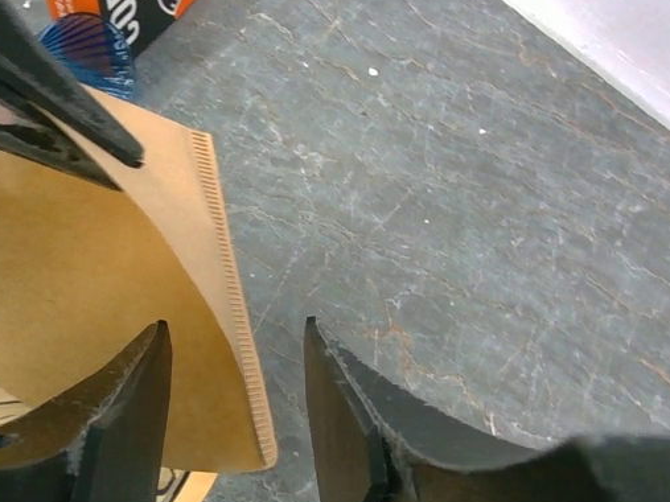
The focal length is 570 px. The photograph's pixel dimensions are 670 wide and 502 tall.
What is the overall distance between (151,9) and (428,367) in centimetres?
32.5

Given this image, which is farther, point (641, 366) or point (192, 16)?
point (192, 16)

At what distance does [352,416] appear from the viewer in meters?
0.09

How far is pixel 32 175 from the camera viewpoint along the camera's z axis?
0.15 meters

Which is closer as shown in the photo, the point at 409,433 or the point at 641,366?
the point at 409,433

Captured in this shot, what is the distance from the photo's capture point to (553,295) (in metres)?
0.43

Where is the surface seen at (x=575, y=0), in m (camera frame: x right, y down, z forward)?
(0.198, -0.210, 0.524)

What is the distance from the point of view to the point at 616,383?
1.348 feet

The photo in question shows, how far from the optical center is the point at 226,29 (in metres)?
0.47

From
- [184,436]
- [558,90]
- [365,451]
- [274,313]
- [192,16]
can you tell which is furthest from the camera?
[558,90]

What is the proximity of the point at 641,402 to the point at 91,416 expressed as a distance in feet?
1.35

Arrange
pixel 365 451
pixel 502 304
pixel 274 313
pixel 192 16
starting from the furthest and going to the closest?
1. pixel 192 16
2. pixel 502 304
3. pixel 274 313
4. pixel 365 451

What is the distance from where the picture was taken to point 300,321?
0.38 m

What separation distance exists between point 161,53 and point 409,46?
203 millimetres

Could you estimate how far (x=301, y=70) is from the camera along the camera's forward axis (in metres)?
0.46

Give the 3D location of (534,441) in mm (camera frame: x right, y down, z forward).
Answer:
(124, 122, 382)

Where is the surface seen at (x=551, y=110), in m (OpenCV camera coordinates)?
(0.170, -0.113, 0.495)

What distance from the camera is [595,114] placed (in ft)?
1.65

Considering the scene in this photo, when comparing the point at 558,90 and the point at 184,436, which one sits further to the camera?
the point at 558,90

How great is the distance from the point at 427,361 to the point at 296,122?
0.20 metres

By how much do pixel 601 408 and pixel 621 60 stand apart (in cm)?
29.4

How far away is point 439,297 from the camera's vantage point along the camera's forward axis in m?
0.41

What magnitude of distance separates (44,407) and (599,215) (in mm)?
451
